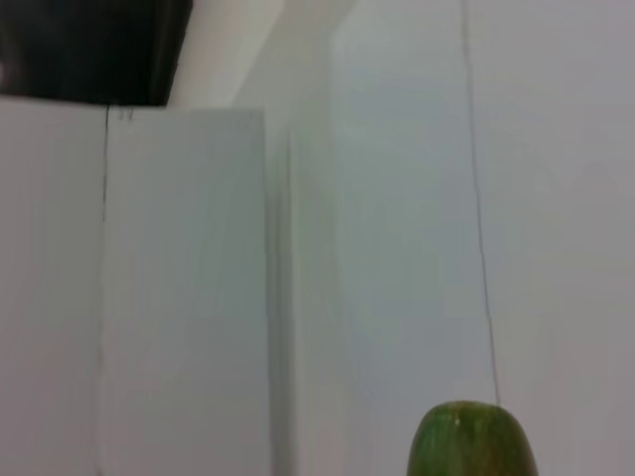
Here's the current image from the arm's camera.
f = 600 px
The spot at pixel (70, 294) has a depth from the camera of 1.32 m.
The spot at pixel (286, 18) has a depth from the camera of 1.24 m.
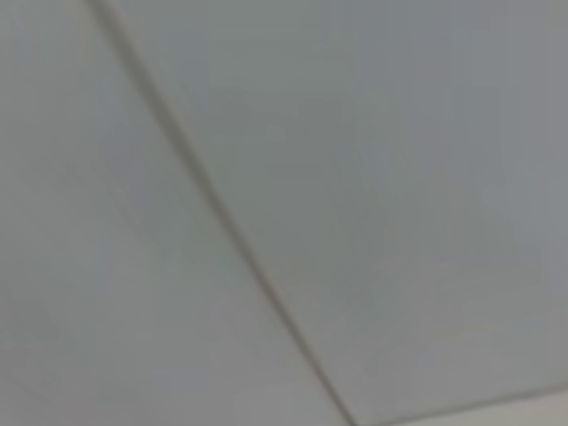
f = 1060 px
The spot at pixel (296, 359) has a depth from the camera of 0.53 m.
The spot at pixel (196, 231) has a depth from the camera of 0.52 m.
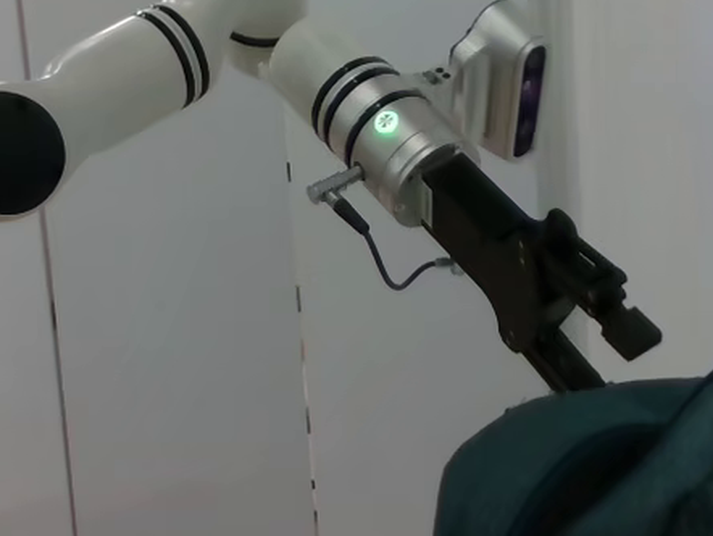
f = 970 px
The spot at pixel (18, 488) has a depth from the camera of 1.55 m.
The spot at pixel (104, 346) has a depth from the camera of 1.54 m.
